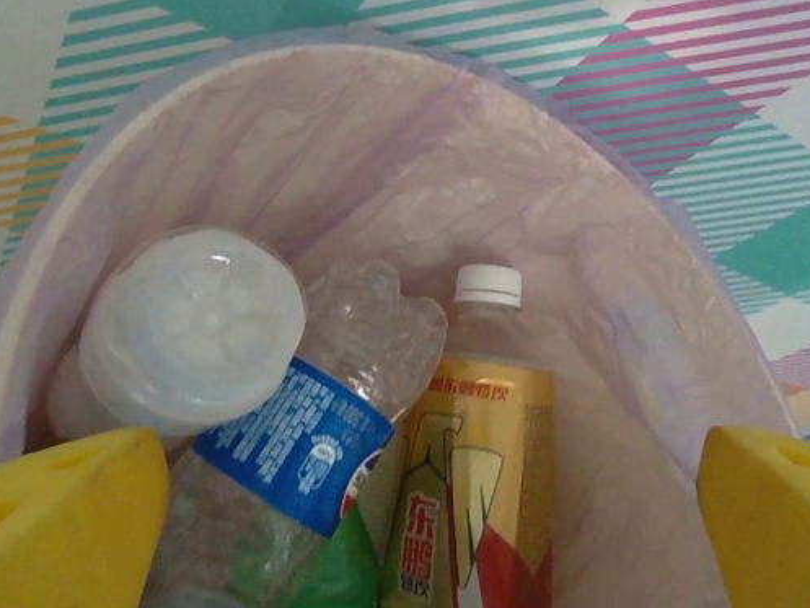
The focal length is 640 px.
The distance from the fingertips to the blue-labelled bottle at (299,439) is 4.7 in.
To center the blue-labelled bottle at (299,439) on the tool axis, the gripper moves 1.6 in left and 3.0 in down.
